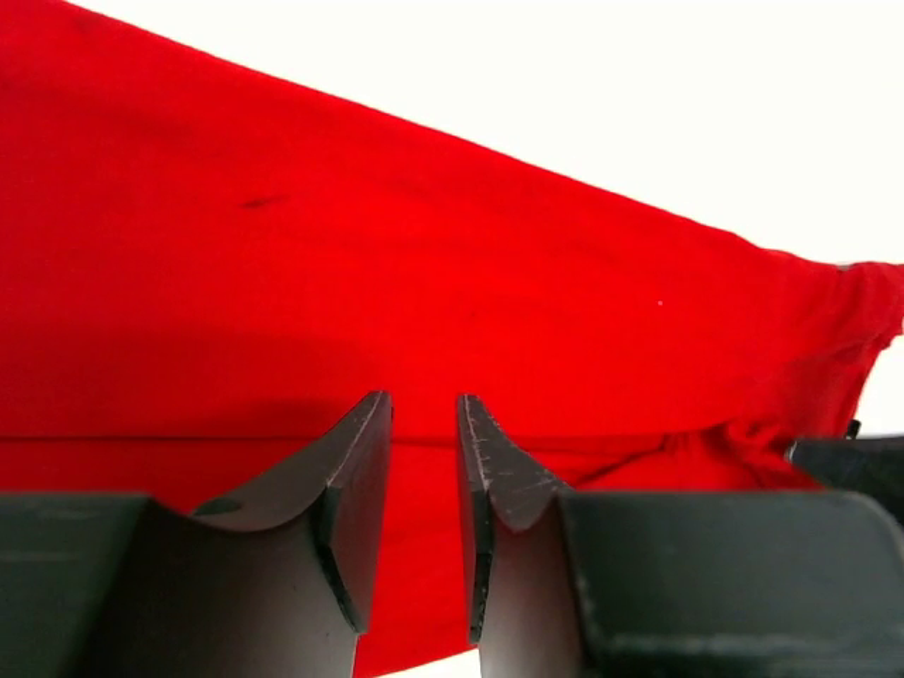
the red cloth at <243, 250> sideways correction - Left 0.059 metres.
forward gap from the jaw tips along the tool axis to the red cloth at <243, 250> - 0.054 metres.
